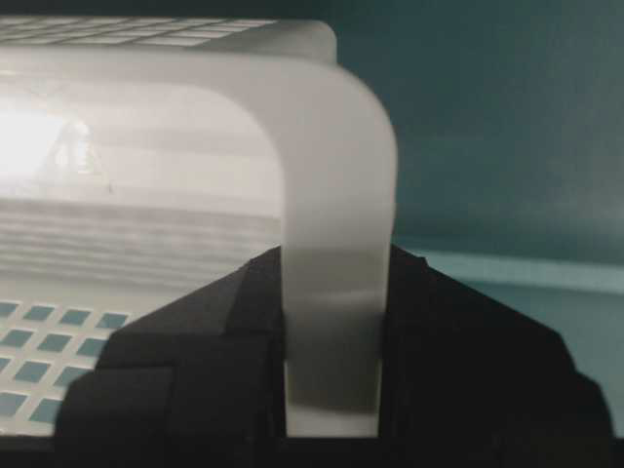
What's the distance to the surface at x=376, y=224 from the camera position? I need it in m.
0.107 m

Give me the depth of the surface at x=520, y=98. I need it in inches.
9.1 in

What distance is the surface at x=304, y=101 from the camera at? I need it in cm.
10.0 cm

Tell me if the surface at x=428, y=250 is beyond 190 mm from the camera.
yes

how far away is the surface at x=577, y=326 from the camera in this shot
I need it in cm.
27.4 cm

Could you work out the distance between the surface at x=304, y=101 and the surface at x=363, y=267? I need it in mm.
30 mm

